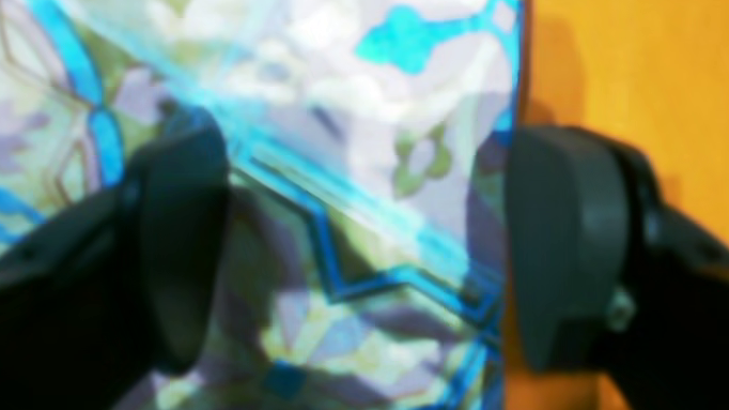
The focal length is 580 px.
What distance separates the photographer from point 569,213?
0.267 ft

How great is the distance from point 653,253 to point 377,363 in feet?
0.23

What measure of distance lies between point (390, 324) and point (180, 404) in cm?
5.1

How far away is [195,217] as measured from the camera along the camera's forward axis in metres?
0.10

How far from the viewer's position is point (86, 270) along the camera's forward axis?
3.11 inches

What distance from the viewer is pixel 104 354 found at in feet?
0.28

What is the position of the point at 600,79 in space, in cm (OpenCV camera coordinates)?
(5.4, -2.9, 13.1)

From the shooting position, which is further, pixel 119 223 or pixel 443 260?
pixel 443 260

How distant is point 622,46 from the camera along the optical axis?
13.1 cm

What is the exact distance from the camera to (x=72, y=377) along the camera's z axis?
0.08 metres

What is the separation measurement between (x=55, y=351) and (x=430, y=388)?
0.265ft

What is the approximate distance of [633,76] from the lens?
13.1cm

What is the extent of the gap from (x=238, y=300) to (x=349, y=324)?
0.03 meters

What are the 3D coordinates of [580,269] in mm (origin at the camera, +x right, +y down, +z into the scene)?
(30, 9, 79)

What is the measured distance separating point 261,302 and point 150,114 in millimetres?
48

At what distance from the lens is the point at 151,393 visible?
0.13 meters

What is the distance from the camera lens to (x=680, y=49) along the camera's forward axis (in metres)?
0.13

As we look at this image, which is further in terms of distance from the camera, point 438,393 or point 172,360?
point 438,393

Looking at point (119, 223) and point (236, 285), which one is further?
point (236, 285)

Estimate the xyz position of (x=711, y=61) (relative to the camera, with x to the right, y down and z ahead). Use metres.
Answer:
(0.079, -0.033, 0.129)
